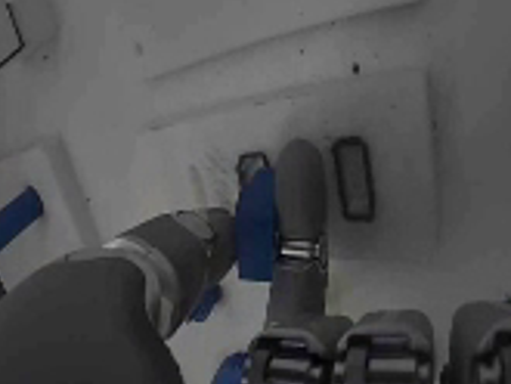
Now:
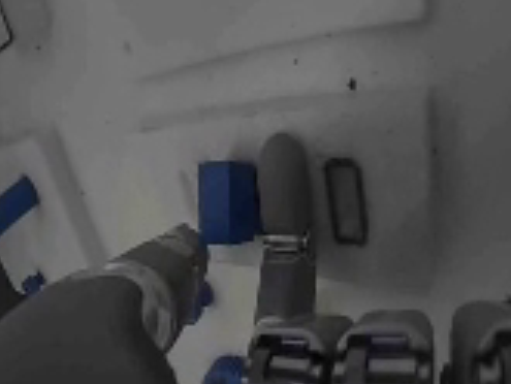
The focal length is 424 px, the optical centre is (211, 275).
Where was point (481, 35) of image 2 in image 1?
[473, 13]
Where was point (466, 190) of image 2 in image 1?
[465, 160]
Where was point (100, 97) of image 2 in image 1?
[108, 101]
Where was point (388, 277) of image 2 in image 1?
[396, 250]
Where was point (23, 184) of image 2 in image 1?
[27, 195]
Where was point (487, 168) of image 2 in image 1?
[484, 137]
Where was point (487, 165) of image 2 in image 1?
[484, 134]
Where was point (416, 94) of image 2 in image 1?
[416, 71]
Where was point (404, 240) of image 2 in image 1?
[410, 211]
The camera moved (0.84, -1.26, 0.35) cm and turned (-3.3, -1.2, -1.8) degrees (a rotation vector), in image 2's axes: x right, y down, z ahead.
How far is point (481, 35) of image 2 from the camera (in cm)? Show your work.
In image 1: (473, 13)
Lens distortion: too large to triangulate
Depth by eye ~ 8.4 cm
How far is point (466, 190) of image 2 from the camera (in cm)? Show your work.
In image 1: (465, 160)
Lens distortion: too large to triangulate
Depth by eye ~ 10.6 cm
